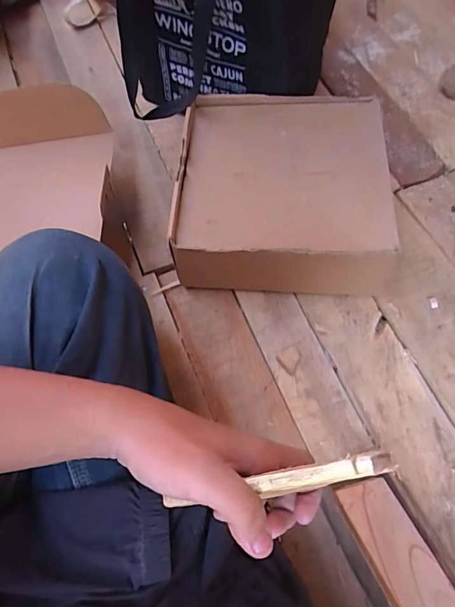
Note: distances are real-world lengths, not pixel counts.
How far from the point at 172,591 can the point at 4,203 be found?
1.728ft

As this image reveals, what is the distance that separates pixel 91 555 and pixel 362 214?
0.423 m

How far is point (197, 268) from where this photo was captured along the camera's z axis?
0.528m

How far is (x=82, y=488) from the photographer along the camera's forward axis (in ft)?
0.975

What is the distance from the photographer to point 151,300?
0.572m

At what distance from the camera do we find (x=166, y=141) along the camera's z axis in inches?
27.72

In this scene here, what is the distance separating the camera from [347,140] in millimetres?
551

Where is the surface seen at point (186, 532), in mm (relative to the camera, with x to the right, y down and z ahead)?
(-30, 168, 315)

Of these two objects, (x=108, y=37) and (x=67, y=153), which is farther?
(x=108, y=37)

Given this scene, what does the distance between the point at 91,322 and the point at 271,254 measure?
0.241m

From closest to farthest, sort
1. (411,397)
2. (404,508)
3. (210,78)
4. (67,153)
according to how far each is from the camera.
(404,508) → (411,397) → (67,153) → (210,78)

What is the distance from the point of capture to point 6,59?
895mm

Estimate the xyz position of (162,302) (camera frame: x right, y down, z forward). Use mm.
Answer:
(-85, -1, 570)

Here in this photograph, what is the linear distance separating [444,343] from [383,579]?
11.10 inches

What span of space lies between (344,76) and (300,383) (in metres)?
0.549

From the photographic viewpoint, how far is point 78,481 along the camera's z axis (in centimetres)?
29.6

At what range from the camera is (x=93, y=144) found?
58.3 centimetres

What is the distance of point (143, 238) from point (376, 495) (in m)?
0.436

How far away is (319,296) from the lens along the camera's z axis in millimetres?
566

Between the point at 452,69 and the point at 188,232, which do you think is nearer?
the point at 188,232

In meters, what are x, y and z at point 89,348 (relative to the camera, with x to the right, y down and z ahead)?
(-0.097, 0.032, 0.304)

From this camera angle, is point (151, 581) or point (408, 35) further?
point (408, 35)

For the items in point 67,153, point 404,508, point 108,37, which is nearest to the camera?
point 404,508
